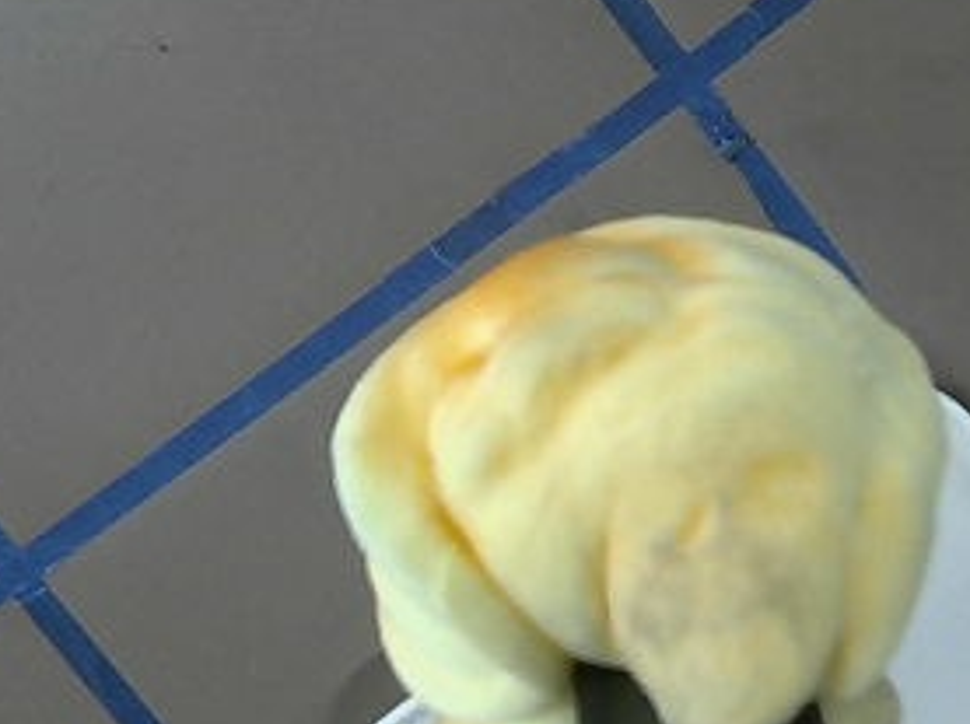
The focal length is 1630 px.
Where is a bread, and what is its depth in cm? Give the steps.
Pixel: (653, 452)
Opposite edges: (348, 399), (893, 707)
Span in the image = sqrt((893 - 348)^2 + (707 - 399)^2) = 626 px
Real span: about 6.4 cm
Distance from the camera = focal length * real span / span in the image = 1630 * 6.4 / 626 = 16.7 cm
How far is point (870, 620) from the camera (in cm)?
16.2
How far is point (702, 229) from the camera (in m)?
0.182
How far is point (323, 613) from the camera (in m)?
0.470
